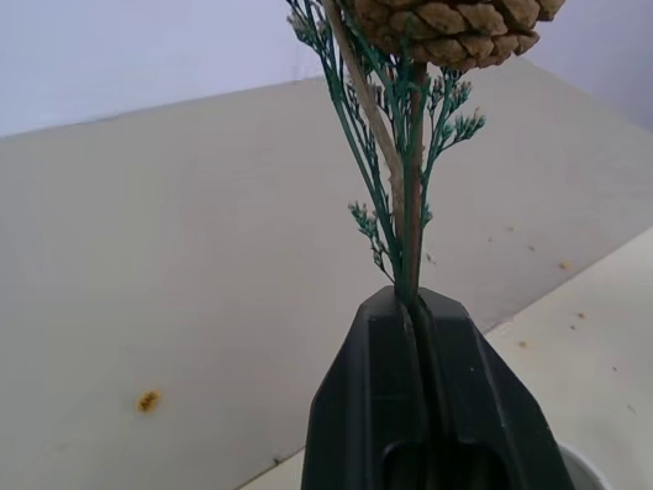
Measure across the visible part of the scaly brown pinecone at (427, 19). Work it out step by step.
Actual size ≈ 3.5 cm
Endpoints: (354, 19), (552, 19)
Size in pixels = 552 - 354 = 198 px
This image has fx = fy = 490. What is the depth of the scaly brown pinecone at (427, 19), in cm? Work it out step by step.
Distance from the camera = focal length × actual size / size in pixels = 490 × 3.5 / 198 = 8.7 cm
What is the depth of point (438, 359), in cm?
7.1
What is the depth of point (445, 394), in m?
0.066
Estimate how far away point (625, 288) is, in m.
0.422
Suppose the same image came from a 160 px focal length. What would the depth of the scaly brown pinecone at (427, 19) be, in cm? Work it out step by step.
Distance from the camera = focal length × actual size / size in pixels = 160 × 3.5 / 198 = 2.8 cm
